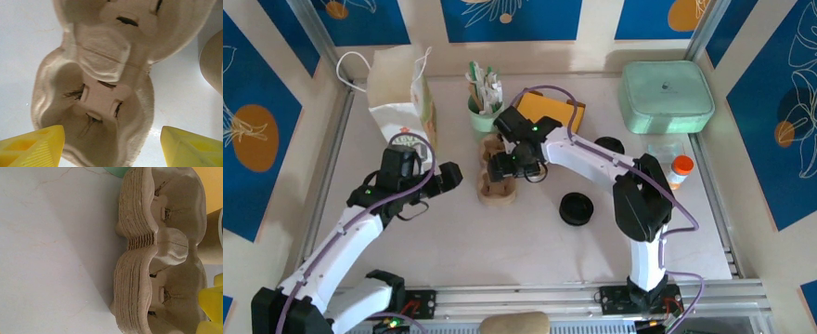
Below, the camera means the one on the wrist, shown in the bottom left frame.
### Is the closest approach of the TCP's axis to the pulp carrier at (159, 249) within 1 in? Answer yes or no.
No.

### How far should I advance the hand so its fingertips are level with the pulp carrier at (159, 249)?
12.4 cm along the approach axis.

